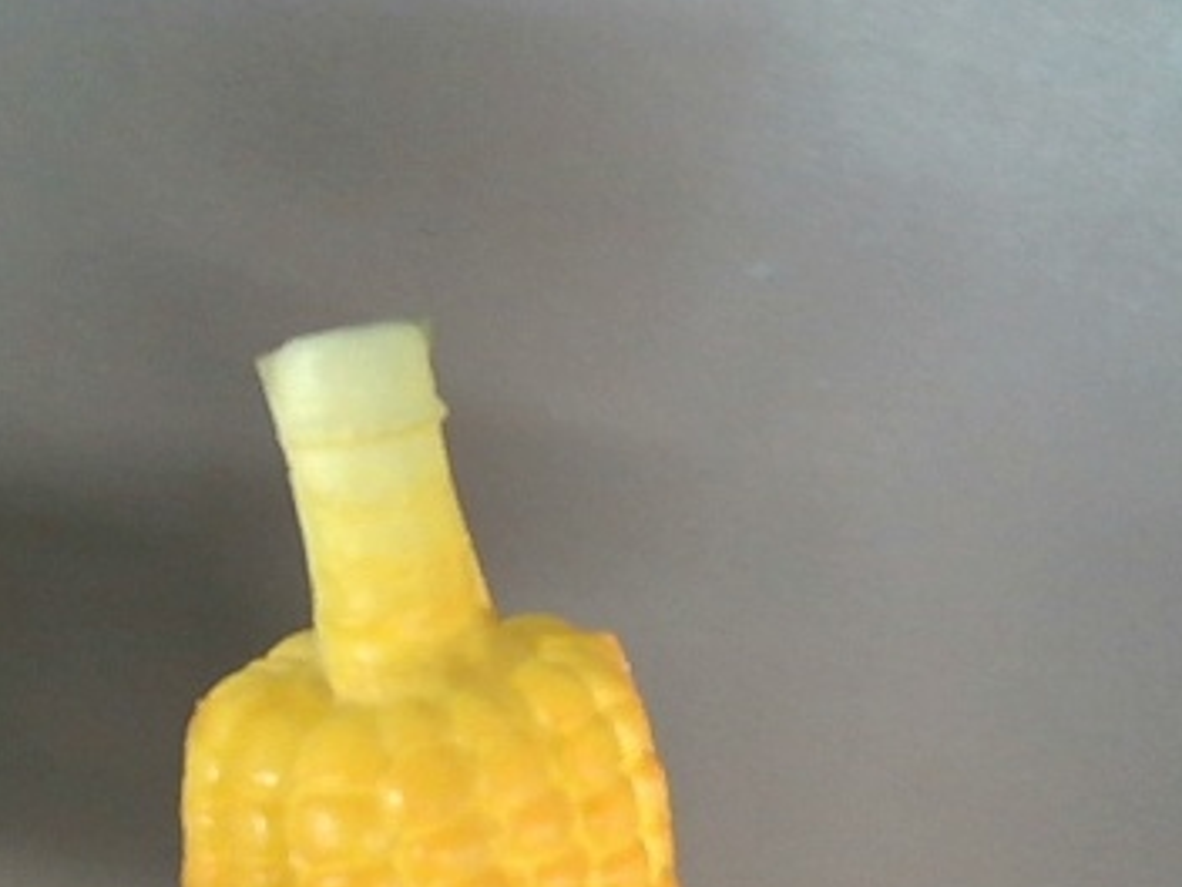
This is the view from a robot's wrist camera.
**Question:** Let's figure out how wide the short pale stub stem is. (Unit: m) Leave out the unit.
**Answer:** 0.014

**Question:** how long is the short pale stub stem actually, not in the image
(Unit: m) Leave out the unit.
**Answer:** 0.032

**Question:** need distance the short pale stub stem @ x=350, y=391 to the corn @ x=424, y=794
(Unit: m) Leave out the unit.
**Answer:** 0.036

